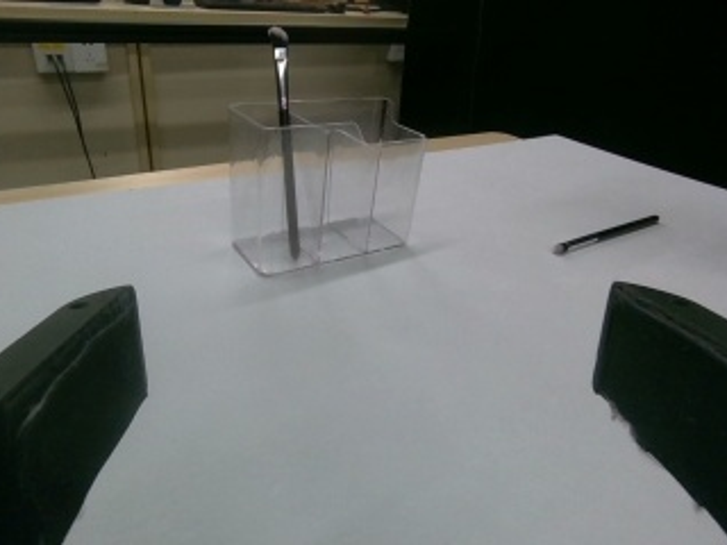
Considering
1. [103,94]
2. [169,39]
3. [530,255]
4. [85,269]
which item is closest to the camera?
[85,269]

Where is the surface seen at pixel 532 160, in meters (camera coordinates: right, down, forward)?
(0.207, -0.139, 0.628)

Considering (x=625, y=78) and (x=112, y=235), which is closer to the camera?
(x=112, y=235)

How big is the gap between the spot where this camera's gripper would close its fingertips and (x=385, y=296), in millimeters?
214

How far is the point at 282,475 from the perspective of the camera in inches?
7.89

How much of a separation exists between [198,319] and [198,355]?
0.033 m

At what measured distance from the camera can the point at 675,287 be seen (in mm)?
383

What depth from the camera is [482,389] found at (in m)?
0.262

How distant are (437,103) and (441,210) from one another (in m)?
1.197

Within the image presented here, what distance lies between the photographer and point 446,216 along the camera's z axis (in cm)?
45.1

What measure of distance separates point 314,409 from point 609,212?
1.298 ft

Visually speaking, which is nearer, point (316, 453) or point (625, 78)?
point (316, 453)

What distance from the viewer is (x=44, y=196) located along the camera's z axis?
449mm

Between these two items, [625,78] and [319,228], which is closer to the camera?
[319,228]

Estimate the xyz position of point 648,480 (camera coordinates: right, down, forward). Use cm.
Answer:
(12.4, 9.1, 22.5)

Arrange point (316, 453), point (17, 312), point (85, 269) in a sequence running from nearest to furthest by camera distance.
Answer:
point (316, 453), point (17, 312), point (85, 269)

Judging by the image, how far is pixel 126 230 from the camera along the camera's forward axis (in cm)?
36.2

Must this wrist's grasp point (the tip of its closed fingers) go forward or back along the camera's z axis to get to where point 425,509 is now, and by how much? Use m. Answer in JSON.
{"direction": "forward", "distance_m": 0.083}

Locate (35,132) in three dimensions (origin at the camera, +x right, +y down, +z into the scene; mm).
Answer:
(-871, -371, 1230)

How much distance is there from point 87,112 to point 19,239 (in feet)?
3.812

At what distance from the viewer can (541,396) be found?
26.2 cm

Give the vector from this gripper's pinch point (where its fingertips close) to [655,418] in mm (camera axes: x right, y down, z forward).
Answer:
(47, 16, -32)

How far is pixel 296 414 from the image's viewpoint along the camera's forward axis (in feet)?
0.754

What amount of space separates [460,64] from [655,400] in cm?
159.8

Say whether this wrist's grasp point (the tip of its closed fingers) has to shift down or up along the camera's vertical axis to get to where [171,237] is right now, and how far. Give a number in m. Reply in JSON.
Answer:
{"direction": "up", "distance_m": 0.034}

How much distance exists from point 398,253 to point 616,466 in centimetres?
20.2

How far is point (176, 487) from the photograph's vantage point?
0.622 ft
